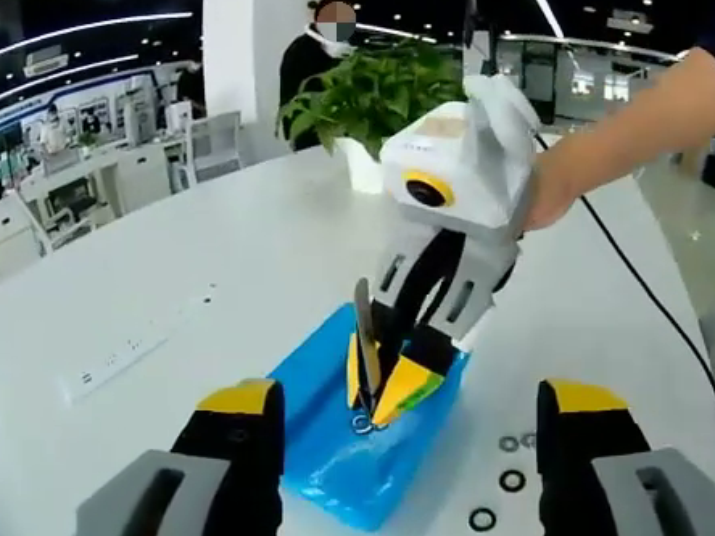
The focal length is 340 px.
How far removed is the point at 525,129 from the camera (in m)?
0.133

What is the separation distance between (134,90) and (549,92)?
7.031 metres

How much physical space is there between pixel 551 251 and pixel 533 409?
29.4 centimetres

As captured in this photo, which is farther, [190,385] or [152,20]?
[152,20]

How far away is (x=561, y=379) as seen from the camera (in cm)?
25.6

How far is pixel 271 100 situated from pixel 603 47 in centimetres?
521.2

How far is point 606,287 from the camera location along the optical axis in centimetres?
35.4

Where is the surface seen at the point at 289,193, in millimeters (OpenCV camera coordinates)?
(-165, -171, 782)

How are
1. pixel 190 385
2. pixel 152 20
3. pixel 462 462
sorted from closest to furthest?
pixel 462 462 < pixel 190 385 < pixel 152 20

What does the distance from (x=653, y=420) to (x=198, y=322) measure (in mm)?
480

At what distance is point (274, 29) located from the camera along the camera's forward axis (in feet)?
8.362

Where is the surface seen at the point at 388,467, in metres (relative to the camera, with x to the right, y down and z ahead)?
(0.017, 0.144, 0.214)

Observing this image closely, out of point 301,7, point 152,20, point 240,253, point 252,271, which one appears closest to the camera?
point 252,271

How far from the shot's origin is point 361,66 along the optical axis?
1.997ft

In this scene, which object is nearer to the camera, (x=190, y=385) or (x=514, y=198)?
(x=514, y=198)

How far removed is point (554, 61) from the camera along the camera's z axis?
4.204 metres

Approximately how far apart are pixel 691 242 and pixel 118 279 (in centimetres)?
352.6

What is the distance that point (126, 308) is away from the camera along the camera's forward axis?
40.6 centimetres

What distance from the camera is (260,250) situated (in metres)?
0.535

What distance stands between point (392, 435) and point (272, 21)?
3390mm

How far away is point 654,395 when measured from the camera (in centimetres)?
20.4

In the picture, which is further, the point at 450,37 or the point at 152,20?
the point at 450,37

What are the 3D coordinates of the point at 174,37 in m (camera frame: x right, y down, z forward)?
(-3.203, -3.580, 4.053)
